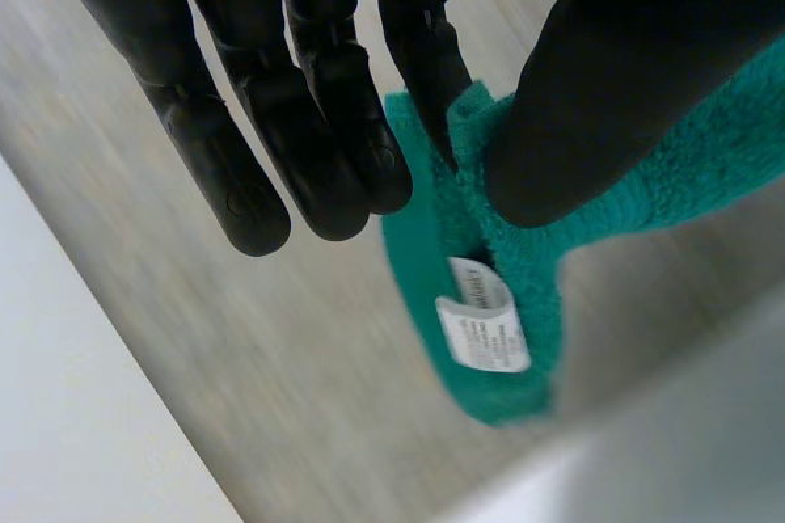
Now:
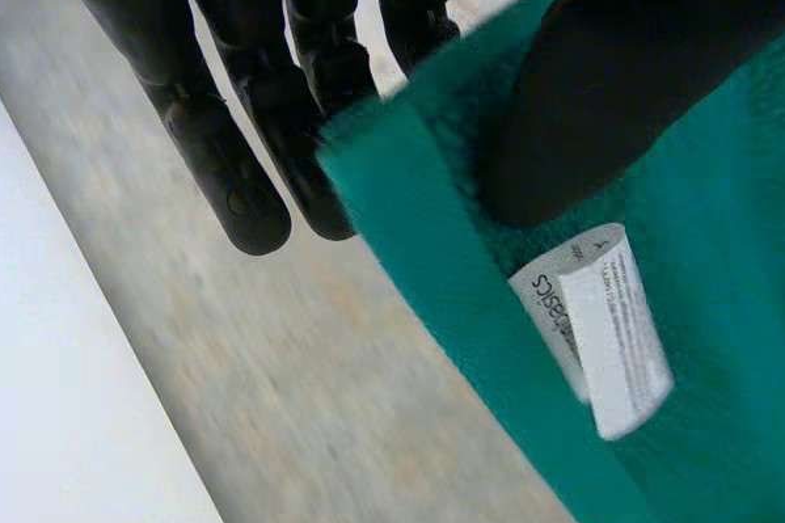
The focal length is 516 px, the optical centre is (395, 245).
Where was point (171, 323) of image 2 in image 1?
[6, 80]
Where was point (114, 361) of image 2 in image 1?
out of view
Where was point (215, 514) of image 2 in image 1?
[60, 252]
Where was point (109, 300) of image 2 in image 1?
out of view
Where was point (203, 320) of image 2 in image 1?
[42, 81]
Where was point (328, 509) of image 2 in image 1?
[162, 252]
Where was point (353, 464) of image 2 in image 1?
[185, 218]
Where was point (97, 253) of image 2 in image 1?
out of view
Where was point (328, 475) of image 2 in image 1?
[163, 225]
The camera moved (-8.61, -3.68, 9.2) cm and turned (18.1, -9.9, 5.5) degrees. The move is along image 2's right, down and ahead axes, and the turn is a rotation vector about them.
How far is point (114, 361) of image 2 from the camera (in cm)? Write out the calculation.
In image 1: out of view, so can't triangulate
Depth ~ 55.3 cm
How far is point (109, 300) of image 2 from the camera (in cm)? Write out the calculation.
In image 1: out of view, so can't triangulate
Depth ~ 59.8 cm
